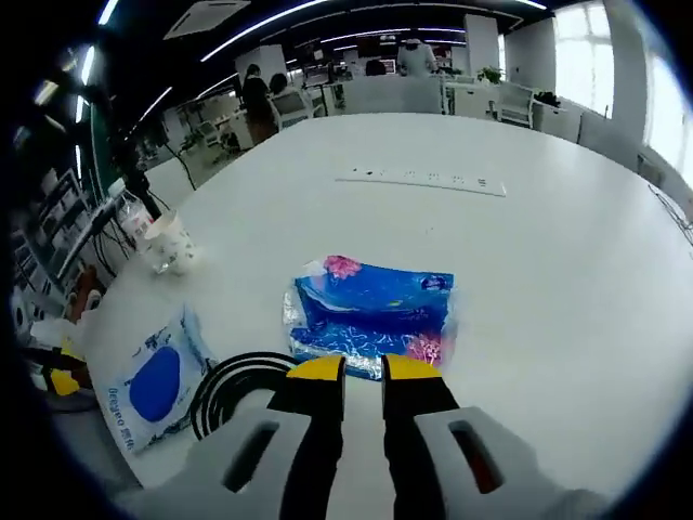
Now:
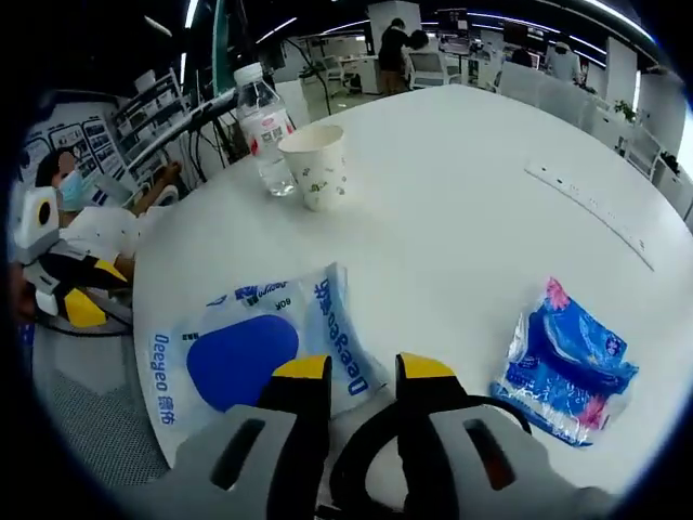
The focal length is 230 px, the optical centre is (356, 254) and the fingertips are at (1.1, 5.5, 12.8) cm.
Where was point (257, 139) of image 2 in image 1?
[133, 235]
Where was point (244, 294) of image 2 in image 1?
[149, 342]
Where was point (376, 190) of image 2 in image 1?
[216, 245]
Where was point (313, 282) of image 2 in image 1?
[178, 319]
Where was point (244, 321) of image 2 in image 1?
[151, 357]
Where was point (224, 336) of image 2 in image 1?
[145, 372]
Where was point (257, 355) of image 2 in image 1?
[163, 376]
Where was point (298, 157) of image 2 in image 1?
[155, 241]
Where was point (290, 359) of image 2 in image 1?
[178, 371]
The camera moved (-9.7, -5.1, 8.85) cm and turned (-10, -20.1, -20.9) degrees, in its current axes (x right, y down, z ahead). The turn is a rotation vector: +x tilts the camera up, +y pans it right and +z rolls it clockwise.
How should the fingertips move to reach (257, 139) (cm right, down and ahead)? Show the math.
In image 1: (133, 235)
Lens distortion: too large to triangulate
Estimated depth ≈ 21.4 cm
Right of the camera ≈ -11.0 cm
Down from the camera ≈ -12.7 cm
From the fingertips = (right, down, depth) − fingertips = (-11.0, -12.7, 21.4) − (1.1, 5.5, 12.8) = (-12.1, -18.2, 8.6) cm
Would the fingertips close on that exact spot? no
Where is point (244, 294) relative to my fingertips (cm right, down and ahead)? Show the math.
In image 1: (149, 342)
Lens distortion: large, but it has little effect on this depth
With the camera's turn undone = (149, 342) rotated by (10, 20.1, 20.9) degrees = (259, 238)
Shift in y = 238 − 294 = -56 px
Pixels from centre = 238 − 254 = -16 px
Depth = (focal length × move down − pixels from centre × move ahead) / shift = (230 × (-5.1) − (-16) × 8.85) / (-56) = (-1173 − (-141.6)) / (-56) = -1031.4 / (-56) = 18.4 cm
Right of the camera ≈ -10.0 cm
Down from the camera ≈ 3.5 cm
From the fingertips = (right, down, depth) − fingertips = (-10.0, 3.5, 18.4) − (1.1, 5.5, 12.8) = (-11.1, -2.0, 5.6) cm
Would the fingertips close on that exact spot? no
